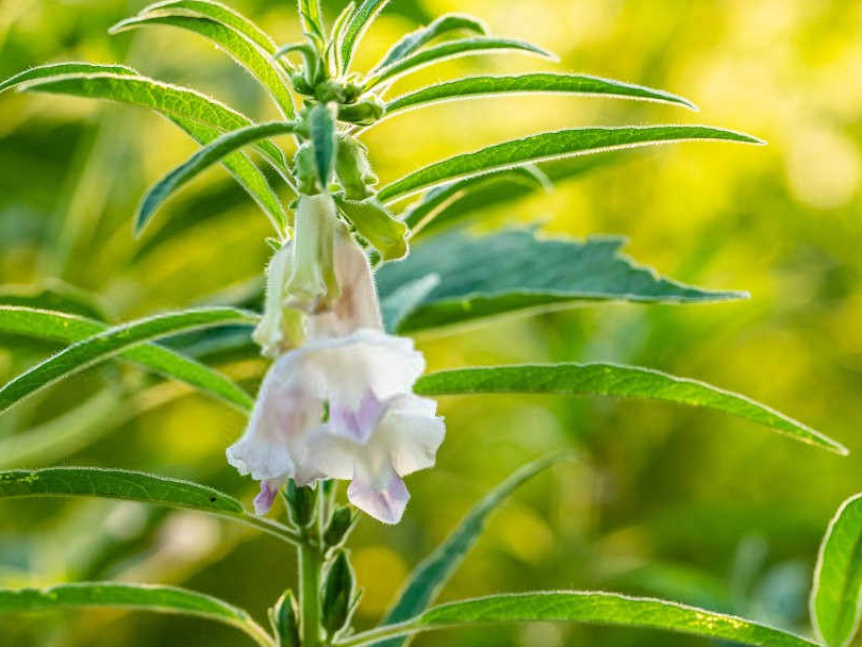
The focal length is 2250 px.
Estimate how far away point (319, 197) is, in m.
0.37
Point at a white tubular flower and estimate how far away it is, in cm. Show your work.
Location: (342, 421)
Edge pixels: (228, 449), (432, 399)
Size in the image = √((432 − 228)² + (449 − 399)²) = 210 px
True size ≈ 3.4 cm
Distance = focal length × true size / size in the image = 2250 × 3.4 / 210 = 36.4 cm
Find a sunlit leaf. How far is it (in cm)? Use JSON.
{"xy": [611, 617], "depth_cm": 37.9}
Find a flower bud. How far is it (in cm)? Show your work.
Location: (313, 254)
Edge pixels: (308, 311), (318, 194)
Size in the image = √((318 − 308)² + (311 − 194)²) = 117 px
True size ≈ 1.9 cm
Distance = focal length × true size / size in the image = 2250 × 1.9 / 117 = 36.5 cm
